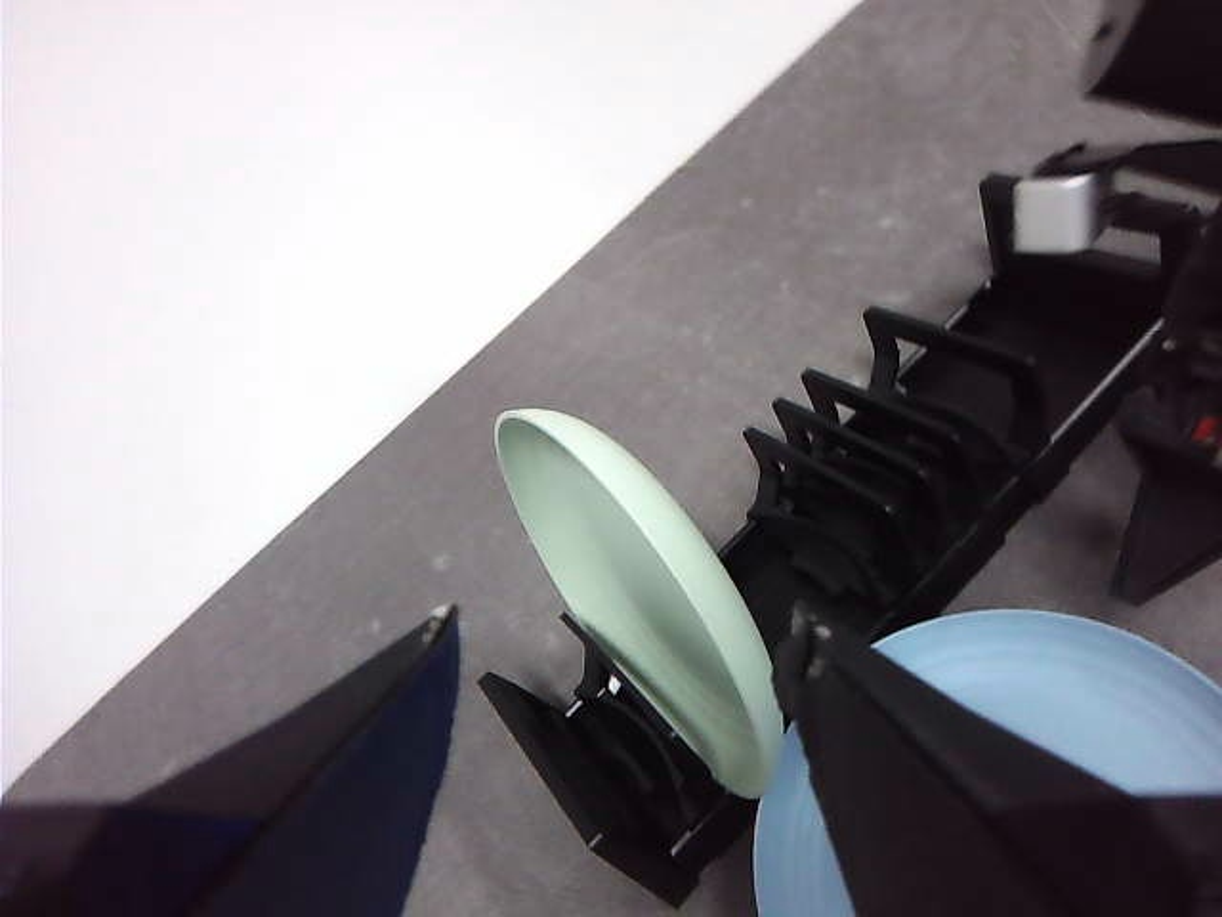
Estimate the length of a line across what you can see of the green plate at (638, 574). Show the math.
Real size ≈ 17.9 cm
Edge pixels: (504, 414), (780, 745)
Size in pixels = √((780 − 504)² + (745 − 414)²) = 431 px
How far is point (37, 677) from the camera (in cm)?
73.1
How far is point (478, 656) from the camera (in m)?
0.572
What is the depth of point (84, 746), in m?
0.726
